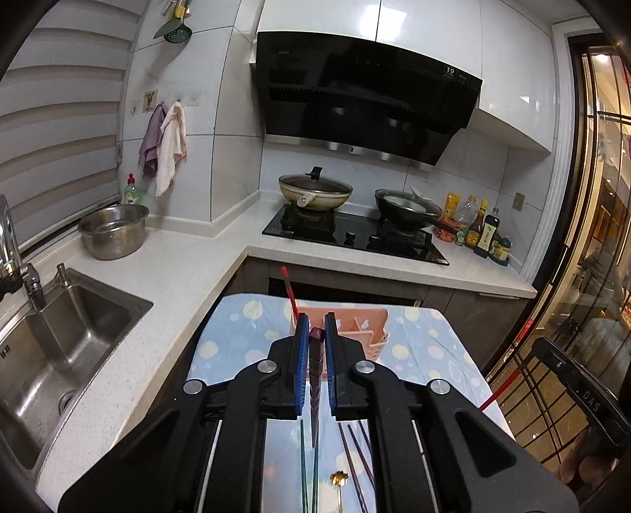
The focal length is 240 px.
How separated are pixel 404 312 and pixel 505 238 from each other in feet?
2.824

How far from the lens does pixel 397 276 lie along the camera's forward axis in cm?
80.4

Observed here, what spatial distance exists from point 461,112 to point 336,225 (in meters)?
0.756

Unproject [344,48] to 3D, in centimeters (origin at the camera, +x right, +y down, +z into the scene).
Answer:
(10.2, -74.5, 63.0)

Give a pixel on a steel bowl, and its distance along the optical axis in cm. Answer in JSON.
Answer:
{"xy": [114, 231], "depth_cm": 53.0}

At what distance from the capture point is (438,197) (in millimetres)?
1235

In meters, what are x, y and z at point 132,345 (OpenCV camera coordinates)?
(-0.350, 0.170, 0.341)

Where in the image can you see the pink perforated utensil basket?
[359,330]

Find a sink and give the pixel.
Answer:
(59, 336)

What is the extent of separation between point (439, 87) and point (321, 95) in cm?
48.6

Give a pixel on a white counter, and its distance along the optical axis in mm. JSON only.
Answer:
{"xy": [174, 272], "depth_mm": 578}

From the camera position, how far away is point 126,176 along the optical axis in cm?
71.1

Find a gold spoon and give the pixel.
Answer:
(339, 480)

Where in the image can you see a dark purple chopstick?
(314, 379)

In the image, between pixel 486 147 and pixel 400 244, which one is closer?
pixel 400 244

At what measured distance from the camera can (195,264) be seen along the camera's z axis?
63.5cm

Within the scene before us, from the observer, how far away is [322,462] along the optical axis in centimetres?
28.4

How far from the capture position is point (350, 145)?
1.100 meters

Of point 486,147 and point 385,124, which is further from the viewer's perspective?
point 486,147

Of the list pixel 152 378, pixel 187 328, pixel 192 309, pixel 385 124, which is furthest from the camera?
pixel 385 124

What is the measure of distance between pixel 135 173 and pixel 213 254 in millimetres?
495

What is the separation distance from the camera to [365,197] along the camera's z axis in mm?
1279

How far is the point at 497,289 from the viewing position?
800mm
